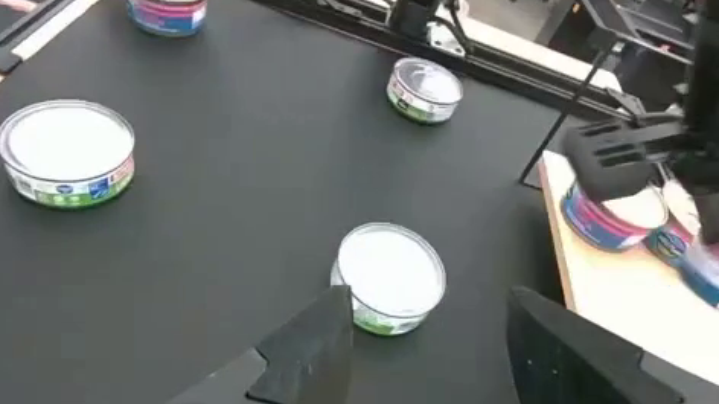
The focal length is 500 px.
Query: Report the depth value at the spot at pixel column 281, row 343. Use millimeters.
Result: 76
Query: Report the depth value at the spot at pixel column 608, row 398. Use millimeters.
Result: 63
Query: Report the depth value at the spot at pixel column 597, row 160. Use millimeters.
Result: 266
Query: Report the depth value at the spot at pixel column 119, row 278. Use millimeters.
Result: 341
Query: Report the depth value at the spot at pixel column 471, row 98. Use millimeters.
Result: 638
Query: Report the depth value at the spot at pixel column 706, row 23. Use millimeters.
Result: 229
